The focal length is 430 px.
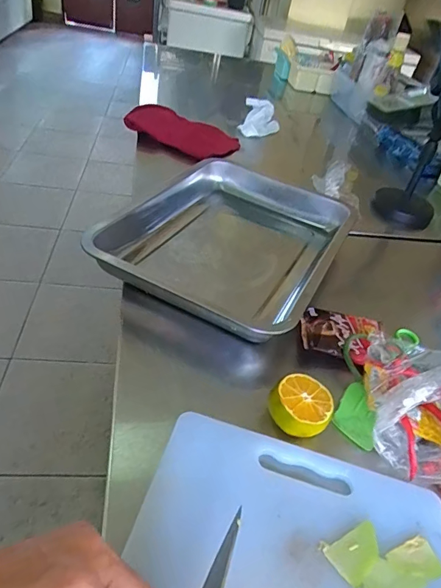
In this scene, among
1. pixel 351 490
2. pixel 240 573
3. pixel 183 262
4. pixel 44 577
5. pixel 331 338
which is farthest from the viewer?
pixel 183 262

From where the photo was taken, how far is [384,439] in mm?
372

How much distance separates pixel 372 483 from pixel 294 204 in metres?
0.467

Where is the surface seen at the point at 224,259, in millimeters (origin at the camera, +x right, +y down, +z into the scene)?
(5, -48, 589)

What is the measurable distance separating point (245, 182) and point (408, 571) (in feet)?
1.919

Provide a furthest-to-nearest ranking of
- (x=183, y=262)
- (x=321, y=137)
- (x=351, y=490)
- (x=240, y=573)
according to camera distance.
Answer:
(x=321, y=137) > (x=183, y=262) > (x=351, y=490) > (x=240, y=573)

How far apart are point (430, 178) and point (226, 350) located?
31.21 inches

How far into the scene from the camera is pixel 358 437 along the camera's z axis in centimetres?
39.9

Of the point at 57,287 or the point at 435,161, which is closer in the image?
the point at 435,161

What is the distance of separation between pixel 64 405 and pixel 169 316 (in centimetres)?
99.2

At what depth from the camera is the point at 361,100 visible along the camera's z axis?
1.401m

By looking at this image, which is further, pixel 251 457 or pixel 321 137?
pixel 321 137

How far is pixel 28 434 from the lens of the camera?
4.208ft

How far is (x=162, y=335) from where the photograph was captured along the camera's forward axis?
1.755 ft

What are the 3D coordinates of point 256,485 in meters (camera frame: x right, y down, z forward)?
(0.028, 0.148, 0.332)

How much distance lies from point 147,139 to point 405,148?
62.3 centimetres

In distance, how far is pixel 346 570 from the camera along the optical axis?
0.300m

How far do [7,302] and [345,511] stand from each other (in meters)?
1.602

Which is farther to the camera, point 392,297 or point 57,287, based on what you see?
point 57,287

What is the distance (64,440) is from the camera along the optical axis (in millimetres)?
1260

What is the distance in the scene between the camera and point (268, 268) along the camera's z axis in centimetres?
58.9

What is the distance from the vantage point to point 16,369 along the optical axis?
1.375m

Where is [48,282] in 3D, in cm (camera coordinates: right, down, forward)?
(-68.2, -4.5, 170.2)
